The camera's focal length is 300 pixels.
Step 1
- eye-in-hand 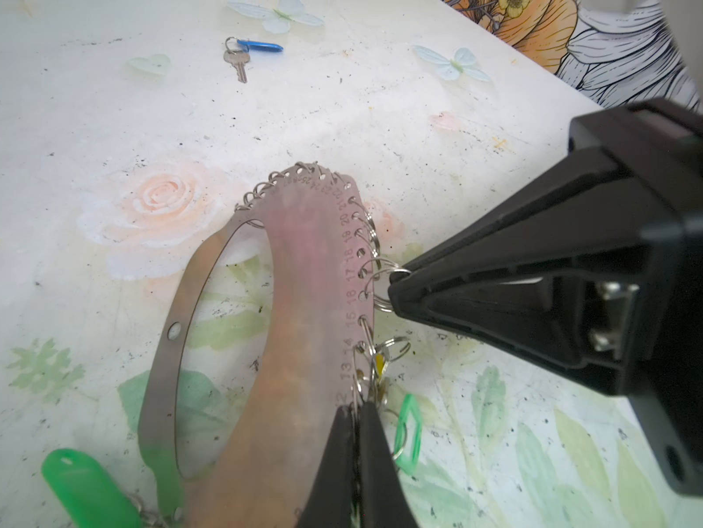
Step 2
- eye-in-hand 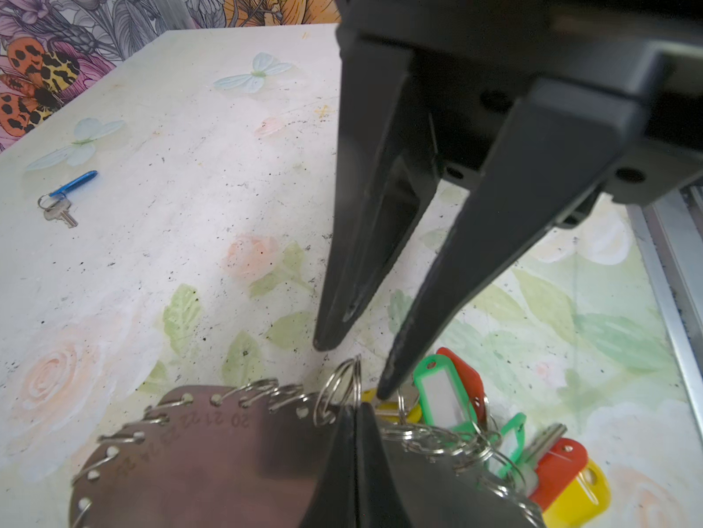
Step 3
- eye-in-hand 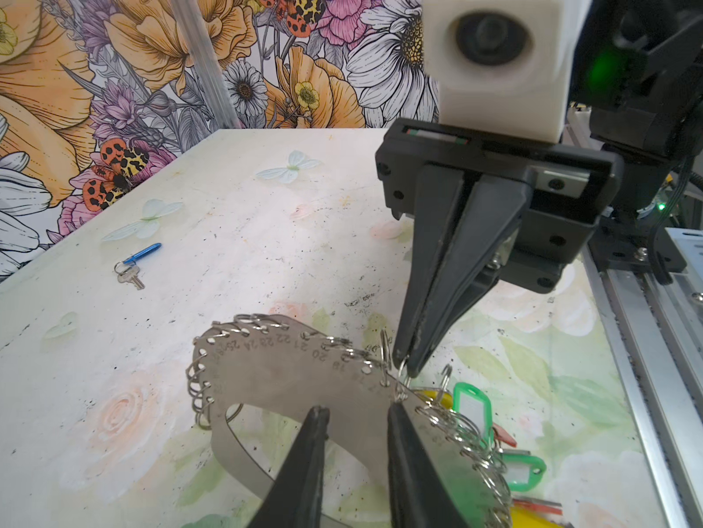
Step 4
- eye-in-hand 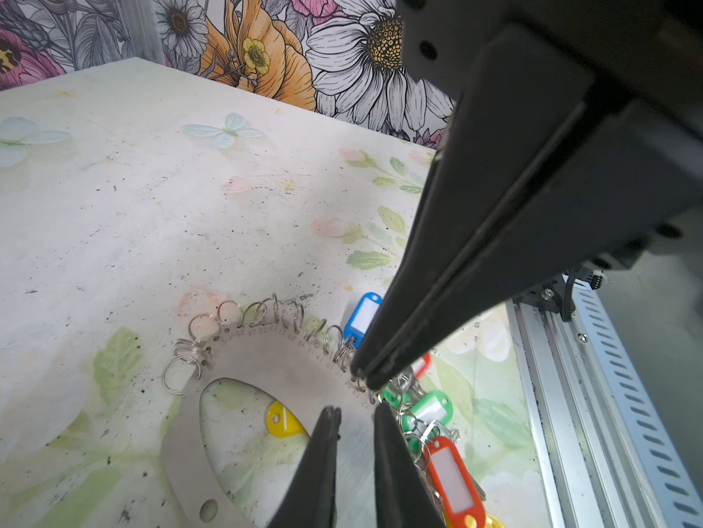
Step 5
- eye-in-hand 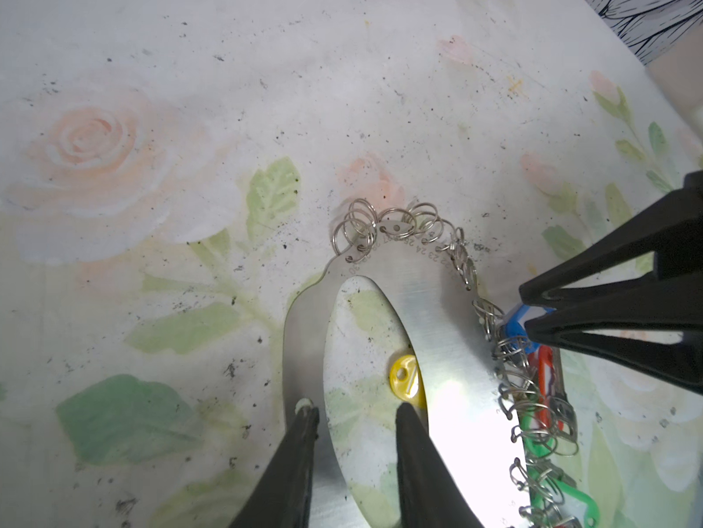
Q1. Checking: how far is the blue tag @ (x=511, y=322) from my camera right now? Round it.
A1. 19 centimeters

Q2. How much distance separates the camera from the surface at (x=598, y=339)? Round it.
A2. 14 centimeters

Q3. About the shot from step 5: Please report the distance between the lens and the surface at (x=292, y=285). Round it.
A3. 16 centimeters

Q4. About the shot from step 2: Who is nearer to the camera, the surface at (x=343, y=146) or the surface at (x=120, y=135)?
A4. the surface at (x=343, y=146)

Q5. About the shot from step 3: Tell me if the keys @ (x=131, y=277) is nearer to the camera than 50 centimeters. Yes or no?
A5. yes

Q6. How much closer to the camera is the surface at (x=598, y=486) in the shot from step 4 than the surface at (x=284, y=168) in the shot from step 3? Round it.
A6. 31 centimeters

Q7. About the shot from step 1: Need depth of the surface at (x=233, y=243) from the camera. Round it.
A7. 20 centimeters

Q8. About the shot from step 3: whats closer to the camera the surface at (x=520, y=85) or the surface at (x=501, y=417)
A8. the surface at (x=520, y=85)

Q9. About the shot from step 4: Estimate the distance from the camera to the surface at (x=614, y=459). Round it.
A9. 23 centimeters

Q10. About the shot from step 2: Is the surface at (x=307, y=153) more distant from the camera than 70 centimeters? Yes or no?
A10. no

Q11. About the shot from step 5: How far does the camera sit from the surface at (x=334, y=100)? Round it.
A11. 21 centimeters

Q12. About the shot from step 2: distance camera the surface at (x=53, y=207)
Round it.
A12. 32 centimeters

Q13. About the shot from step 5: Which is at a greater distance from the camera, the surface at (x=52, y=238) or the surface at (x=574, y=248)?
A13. the surface at (x=574, y=248)

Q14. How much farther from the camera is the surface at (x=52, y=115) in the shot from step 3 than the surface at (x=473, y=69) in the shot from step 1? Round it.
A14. 6 centimeters

